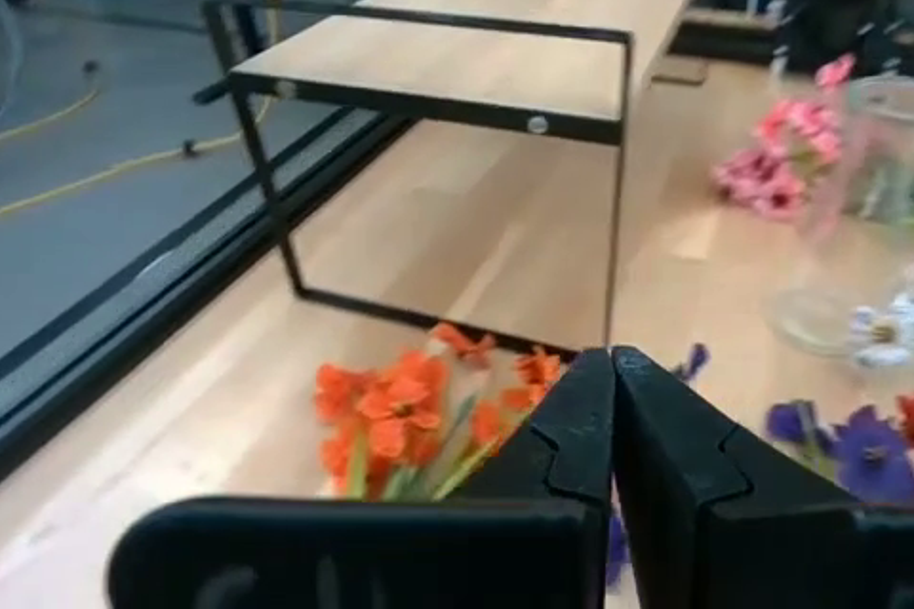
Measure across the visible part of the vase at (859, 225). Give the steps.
Physical size ~ 15.3 cm
Edge pixels: (819, 352), (907, 76)
Apparent size = sqrt((907 - 819)**2 + (352 - 76)**2) = 290 px
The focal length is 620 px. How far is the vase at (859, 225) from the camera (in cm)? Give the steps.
Distance from the camera = focal length * physical size / apparent size = 620 * 15.3 / 290 = 32.7 cm
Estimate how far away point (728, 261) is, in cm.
41.6
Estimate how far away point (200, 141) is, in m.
2.372
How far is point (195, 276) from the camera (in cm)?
38.7
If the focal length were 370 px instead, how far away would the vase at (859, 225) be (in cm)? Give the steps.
Distance from the camera = focal length * physical size / apparent size = 370 * 15.3 / 290 = 19.5 cm
